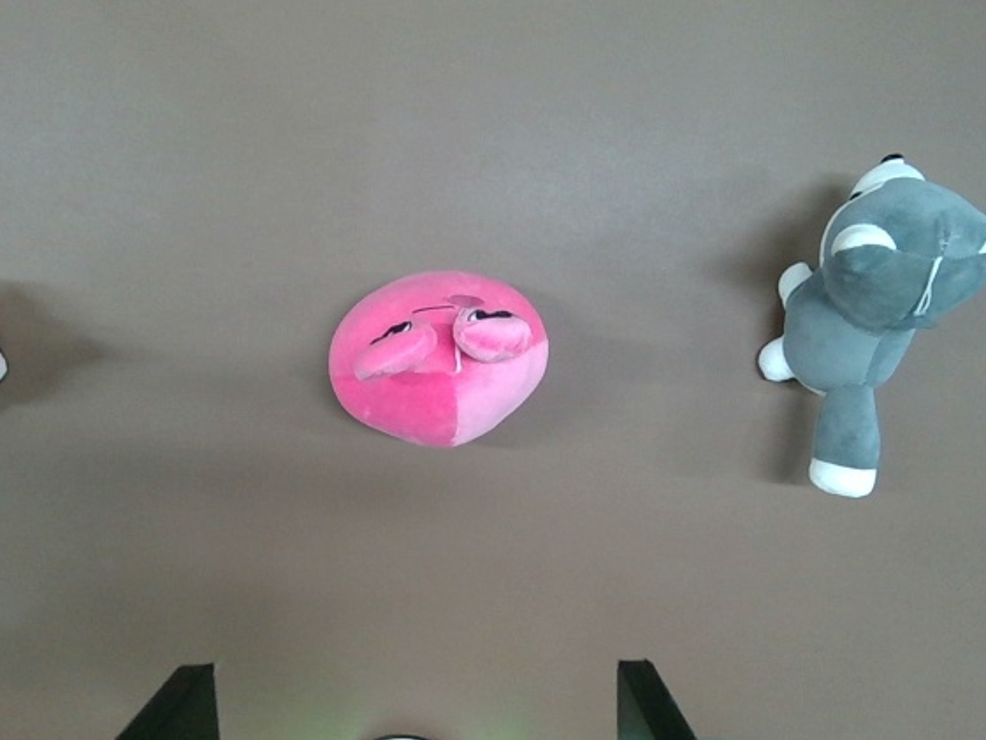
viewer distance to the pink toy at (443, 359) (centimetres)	51.9
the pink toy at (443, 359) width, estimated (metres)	0.190
